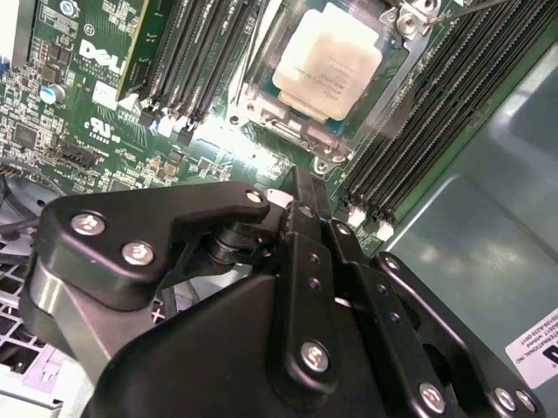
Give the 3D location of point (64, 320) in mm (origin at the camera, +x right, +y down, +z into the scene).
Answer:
(-44, 24, 70)

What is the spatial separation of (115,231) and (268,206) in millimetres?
56

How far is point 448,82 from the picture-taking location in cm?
17.6

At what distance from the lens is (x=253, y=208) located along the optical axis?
4.39 inches

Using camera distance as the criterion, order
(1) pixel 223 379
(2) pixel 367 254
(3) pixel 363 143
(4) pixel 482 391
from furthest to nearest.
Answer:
(2) pixel 367 254 > (3) pixel 363 143 > (4) pixel 482 391 > (1) pixel 223 379

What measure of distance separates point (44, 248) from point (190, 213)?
3.4cm

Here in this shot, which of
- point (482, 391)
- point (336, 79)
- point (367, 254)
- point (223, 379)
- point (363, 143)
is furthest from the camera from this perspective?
point (367, 254)

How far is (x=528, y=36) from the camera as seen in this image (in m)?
0.17

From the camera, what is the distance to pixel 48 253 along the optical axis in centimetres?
6.8

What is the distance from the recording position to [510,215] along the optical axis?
5.89 inches

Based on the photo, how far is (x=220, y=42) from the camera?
170mm

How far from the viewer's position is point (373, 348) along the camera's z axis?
0.263 feet

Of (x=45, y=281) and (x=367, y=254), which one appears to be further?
(x=367, y=254)

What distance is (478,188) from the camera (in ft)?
0.57

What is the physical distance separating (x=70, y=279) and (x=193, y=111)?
0.13 m

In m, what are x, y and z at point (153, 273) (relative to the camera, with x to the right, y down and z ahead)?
(-0.025, 0.014, 0.070)

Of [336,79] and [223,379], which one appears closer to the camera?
[223,379]

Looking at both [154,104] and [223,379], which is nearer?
[223,379]

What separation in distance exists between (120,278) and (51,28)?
0.551 feet

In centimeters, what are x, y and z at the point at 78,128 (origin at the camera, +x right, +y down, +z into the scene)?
(-11.4, -4.5, 19.6)

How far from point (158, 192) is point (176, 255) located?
0.02 m

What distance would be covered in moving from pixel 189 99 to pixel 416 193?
14.2 centimetres

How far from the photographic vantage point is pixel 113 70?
0.588ft
